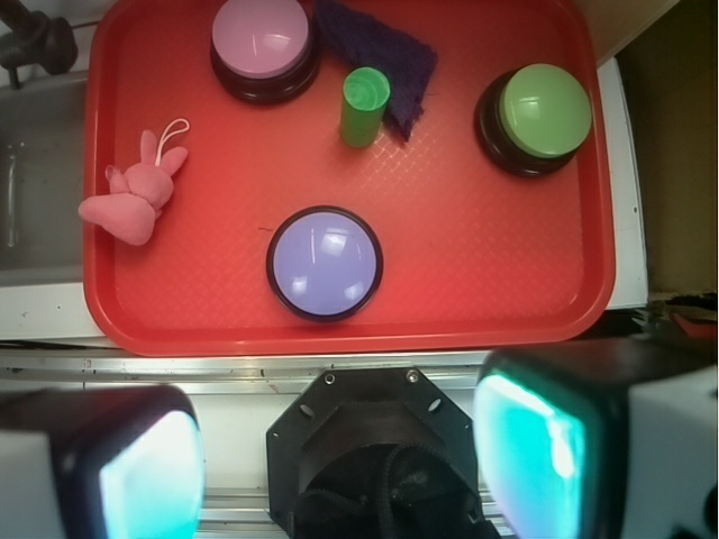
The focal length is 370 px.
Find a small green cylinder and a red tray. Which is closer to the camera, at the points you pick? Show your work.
Small green cylinder: at (364, 107), depth: about 23.2 cm
Red tray: at (472, 281), depth: about 29.3 cm
Compare the depths: 23.2 < 29.3
Closer to the camera: small green cylinder
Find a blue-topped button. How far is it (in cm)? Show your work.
Location: (324, 262)
Edges: (281, 299), (368, 226)
Size in the image = sqrt((368 - 281)^2 + (299 - 226)^2) = 114 px
True size: about 8.2 cm
Distance from the camera = focal length * true size / size in the image = 370 * 8.2 / 114 = 26.6 cm
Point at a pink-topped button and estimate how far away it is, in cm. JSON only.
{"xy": [262, 45], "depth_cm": 26.2}
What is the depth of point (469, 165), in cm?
29.5
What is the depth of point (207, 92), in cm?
29.5
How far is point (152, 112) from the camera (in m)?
0.294
